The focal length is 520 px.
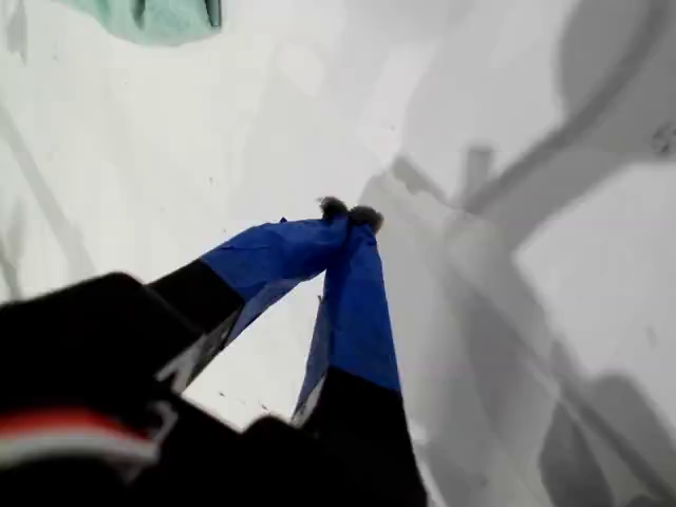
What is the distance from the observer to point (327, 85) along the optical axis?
0.658 ft

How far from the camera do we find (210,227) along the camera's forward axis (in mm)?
269

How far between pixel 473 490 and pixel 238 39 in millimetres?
209

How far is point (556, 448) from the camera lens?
15.8 cm

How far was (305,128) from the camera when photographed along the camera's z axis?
0.21 meters

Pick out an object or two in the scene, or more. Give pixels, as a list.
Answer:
- t-shirt (148, 16)

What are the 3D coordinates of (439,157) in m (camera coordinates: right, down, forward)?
(0.035, -0.032, 0.171)

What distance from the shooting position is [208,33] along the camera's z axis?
0.815 ft

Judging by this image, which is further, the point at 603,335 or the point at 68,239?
the point at 68,239

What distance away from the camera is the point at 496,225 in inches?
6.33

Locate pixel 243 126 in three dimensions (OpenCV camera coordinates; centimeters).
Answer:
(-4.2, -5.9, 24.1)

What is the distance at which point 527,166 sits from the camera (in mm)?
152

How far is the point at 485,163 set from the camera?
0.526 feet

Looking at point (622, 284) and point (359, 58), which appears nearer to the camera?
point (622, 284)

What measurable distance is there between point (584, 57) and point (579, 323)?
0.07m

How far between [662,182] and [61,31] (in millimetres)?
395

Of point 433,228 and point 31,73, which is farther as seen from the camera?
point 31,73

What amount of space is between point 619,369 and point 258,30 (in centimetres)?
18.9
